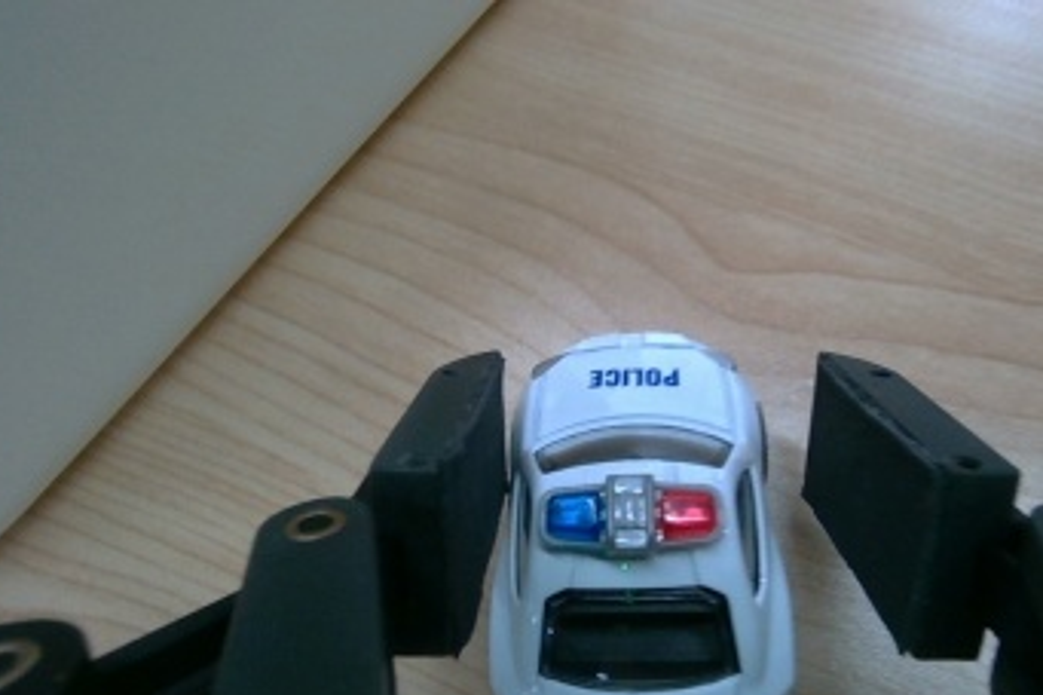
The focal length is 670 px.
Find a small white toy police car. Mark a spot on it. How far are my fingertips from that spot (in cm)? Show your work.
Where the fingertips would meet: at (653, 418), depth ≈ 11.2 cm
Small white toy police car: at (640, 604), depth ≈ 7.8 cm
Ahead = object depth − fingertip depth = 7.8 − 11.2 = -3.4 cm
Right of the fingertips ≈ -0.4 cm
Down from the fingertips ≈ 1.9 cm
Straight-line distance = √(ahead² + right² + down²) = √((-3.4)² + (-0.4)² + 1.9²) = 3.9 cm
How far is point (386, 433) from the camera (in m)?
0.128
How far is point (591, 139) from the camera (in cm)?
15.3
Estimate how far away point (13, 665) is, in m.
0.051
